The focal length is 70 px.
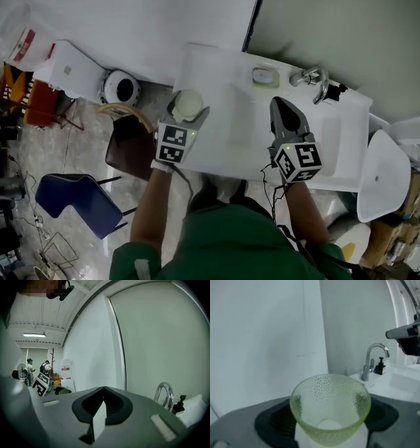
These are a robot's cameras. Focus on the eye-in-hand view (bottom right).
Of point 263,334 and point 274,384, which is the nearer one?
point 263,334

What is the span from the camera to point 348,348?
0.579 metres

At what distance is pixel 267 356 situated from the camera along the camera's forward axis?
0.368 m

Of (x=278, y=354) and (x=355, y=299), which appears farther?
(x=355, y=299)

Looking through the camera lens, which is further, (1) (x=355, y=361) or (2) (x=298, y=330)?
(1) (x=355, y=361)

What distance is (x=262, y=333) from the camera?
1.104 feet

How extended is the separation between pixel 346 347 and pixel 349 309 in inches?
14.03

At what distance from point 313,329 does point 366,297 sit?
84.1 centimetres

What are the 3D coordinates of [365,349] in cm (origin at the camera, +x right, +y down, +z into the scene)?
(51.7, -15.1, 62.4)

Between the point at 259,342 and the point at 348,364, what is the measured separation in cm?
67.0

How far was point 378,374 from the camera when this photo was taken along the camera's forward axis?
1.651ft

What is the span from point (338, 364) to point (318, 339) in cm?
28.5

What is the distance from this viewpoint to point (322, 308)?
1.531 ft

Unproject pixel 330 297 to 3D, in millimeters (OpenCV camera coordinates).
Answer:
(114, -550, 460)

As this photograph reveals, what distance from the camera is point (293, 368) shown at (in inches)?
16.60

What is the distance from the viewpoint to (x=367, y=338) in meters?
0.610

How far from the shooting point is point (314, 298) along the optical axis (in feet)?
1.145

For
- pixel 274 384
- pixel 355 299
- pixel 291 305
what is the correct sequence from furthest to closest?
pixel 355 299 > pixel 274 384 > pixel 291 305

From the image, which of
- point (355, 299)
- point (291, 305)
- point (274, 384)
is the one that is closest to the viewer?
point (291, 305)

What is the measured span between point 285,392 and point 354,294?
41.71 inches

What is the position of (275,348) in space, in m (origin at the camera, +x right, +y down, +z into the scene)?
(-0.214, -0.081, 0.371)

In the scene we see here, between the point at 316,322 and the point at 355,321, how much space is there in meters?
0.426

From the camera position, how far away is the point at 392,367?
21.90 inches
